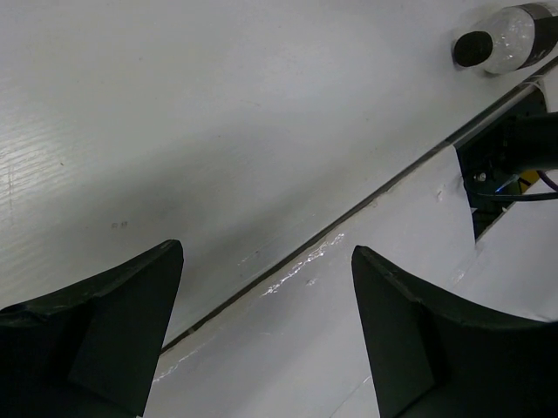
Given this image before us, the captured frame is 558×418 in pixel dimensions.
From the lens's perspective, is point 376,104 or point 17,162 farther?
point 376,104

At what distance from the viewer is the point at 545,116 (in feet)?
1.205

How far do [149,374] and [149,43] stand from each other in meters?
0.184

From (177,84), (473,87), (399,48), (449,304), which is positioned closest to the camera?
(449,304)

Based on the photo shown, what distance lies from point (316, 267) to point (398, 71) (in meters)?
0.197

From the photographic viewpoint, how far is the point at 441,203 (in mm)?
353

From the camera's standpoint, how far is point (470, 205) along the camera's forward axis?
37.9 centimetres

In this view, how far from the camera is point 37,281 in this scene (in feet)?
0.601

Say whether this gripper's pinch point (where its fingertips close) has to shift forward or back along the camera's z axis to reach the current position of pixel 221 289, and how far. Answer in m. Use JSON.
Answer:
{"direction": "forward", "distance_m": 0.089}

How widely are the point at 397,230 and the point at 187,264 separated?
0.650 feet

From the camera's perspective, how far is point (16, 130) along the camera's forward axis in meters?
0.175

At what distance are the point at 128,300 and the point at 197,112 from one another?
0.505 ft

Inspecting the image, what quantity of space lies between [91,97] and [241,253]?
0.134 meters

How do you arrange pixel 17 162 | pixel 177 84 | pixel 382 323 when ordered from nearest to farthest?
pixel 382 323, pixel 17 162, pixel 177 84

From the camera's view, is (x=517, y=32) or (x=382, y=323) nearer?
(x=382, y=323)

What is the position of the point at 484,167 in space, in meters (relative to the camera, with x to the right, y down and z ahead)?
(0.229, -0.050, 0.379)

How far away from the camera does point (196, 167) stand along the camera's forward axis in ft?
0.737

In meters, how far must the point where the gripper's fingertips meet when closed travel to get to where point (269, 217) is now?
0.106

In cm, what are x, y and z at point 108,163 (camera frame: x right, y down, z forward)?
(-9.9, -2.8, 19.8)

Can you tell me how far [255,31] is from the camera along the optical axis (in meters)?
0.240

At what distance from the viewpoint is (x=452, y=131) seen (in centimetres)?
36.3

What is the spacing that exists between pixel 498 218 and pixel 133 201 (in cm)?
42.2

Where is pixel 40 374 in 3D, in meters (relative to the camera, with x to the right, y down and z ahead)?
(-0.045, 0.030, 0.063)

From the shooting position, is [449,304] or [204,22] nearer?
[449,304]

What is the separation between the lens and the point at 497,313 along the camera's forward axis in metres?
0.075

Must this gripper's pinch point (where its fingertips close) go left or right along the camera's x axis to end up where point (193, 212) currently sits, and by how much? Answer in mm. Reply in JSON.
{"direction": "left", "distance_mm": 50}

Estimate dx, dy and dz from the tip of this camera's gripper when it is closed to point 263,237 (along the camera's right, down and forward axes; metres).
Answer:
(-0.005, 0.002, 0.103)
